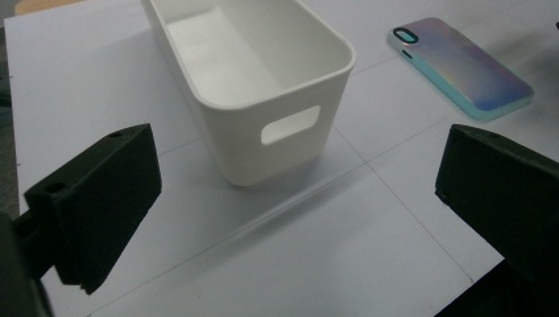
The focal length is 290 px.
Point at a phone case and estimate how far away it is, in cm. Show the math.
Pixel: (462, 65)
Edges: (405, 25), (512, 111)
Span in the image = sqrt((512 - 405)^2 + (111 - 25)^2) = 137 px
Real span ≈ 14.5 cm
Distance = focal length * real span / span in the image = 290 * 14.5 / 137 = 30.7 cm
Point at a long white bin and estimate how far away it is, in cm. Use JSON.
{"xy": [251, 141], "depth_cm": 16.8}
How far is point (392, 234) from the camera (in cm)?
20.3
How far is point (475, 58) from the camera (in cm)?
29.9
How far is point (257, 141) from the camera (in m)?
0.172
